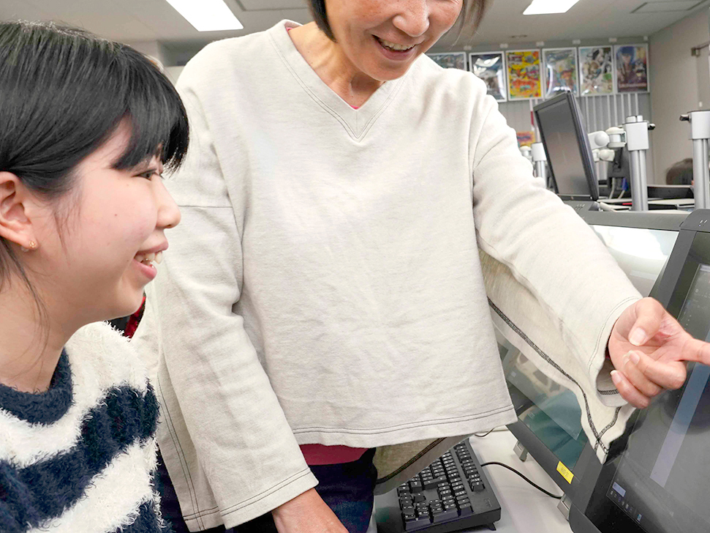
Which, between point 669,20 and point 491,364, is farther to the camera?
point 669,20

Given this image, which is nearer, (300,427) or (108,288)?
(108,288)

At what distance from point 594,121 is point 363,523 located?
8867mm

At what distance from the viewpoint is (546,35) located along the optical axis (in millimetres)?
8432

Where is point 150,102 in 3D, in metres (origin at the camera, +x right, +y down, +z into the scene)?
(-0.18, -0.14, 0.71)

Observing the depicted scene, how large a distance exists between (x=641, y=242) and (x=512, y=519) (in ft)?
1.43

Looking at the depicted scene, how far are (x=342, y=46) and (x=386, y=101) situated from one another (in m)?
0.09

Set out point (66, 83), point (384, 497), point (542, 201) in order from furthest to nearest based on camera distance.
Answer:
point (384, 497)
point (542, 201)
point (66, 83)

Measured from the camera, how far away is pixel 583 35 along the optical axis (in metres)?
8.66

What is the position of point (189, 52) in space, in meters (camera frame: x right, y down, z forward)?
(-1.69, -2.19, 8.24)

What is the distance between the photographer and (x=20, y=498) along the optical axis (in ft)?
2.05

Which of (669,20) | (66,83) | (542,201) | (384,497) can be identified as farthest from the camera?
(669,20)

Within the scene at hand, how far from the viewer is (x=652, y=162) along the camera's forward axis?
911 cm

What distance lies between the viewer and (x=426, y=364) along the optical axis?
3.25ft

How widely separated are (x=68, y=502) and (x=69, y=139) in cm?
31

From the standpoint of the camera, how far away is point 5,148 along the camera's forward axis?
2.06 ft

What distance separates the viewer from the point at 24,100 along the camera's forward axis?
638 millimetres

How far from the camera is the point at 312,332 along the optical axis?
0.98 m

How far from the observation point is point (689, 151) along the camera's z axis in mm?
7975

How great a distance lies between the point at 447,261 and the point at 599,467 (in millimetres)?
318

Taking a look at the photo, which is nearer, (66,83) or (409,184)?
(66,83)

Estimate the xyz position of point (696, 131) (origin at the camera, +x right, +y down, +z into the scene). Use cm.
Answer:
(75, -30, 170)

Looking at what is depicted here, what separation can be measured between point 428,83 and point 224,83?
27cm
